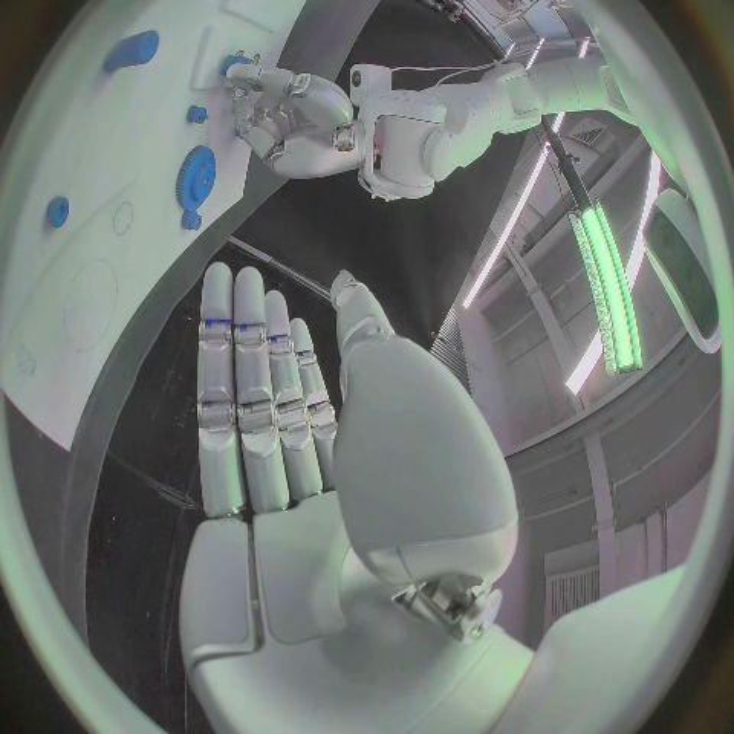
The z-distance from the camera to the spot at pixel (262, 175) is 325 millimetres.
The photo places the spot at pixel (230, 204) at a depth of 263 millimetres.
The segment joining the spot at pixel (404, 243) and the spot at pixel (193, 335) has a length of 1101 millimetres.
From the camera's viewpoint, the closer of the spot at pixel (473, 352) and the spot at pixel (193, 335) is the spot at pixel (193, 335).
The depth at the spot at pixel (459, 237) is 1088 millimetres.
